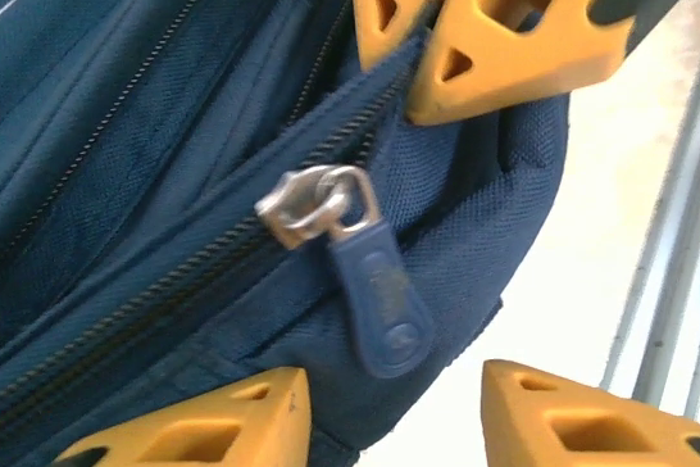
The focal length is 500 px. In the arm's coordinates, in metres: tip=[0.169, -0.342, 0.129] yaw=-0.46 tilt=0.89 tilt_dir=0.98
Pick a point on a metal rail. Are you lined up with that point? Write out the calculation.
Metal rail: at (699, 218)
Spot straight below the gripper: (397, 391)
Offset right in the image ≈ 0.180 m
Offset up in the image ≈ 0.096 m
Image right, in the arm's axes = (cos(yaw), sin(yaw)) = (cos(-0.46), sin(-0.46)) = (0.896, -0.444)
Image up, in the arm's axes = (-sin(yaw), cos(yaw)) = (0.444, 0.896)
Move = offset right × image right + offset up × image up = 0.180 × (0.896, -0.444) + 0.096 × (0.444, 0.896) = (0.204, 0.006) m
Goal = tip + move = (0.169, -0.342) + (0.204, 0.006) = (0.373, -0.336) m
Length of the move = √(0.204² + 0.006²) = 0.204 m
Lined up (within 0.02 m)? 0.204 ≥ 0.02, so no
